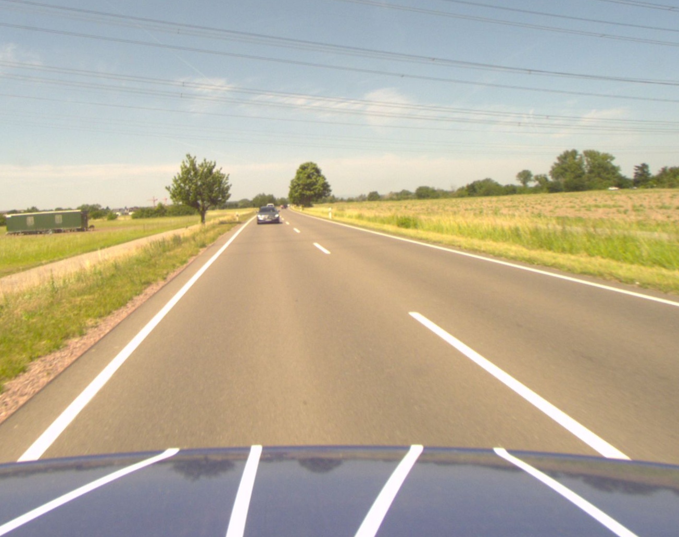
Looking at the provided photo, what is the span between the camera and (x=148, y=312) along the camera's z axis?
24.2ft

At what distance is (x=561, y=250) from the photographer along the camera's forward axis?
14.4 m

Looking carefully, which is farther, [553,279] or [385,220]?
[385,220]

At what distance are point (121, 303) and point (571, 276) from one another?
28.9 ft

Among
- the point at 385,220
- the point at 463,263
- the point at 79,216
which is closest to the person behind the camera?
the point at 463,263

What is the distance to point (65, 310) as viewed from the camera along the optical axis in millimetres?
8125

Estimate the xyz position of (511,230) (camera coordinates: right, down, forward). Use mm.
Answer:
(6431, -1592, 20005)

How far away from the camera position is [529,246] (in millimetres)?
15725

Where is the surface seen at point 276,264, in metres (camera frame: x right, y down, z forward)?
(-1.84, -0.11, 12.94)

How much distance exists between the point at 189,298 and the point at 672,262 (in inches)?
378

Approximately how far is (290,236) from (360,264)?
11.9 meters

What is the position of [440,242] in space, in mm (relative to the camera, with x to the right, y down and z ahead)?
(3410, -987, 17946)

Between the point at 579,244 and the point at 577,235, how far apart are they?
98 cm

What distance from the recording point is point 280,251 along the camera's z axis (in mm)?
16345

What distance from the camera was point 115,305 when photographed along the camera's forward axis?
322 inches

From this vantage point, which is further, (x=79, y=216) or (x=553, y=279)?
(x=79, y=216)

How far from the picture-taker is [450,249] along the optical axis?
634 inches

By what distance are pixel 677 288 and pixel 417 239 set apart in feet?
36.7

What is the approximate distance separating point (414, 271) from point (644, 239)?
670 centimetres

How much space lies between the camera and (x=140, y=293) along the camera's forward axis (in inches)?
354

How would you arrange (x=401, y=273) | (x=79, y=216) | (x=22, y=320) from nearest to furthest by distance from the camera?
1. (x=22, y=320)
2. (x=401, y=273)
3. (x=79, y=216)

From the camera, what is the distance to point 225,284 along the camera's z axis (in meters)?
10.1

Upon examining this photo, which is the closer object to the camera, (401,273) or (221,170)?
(401,273)
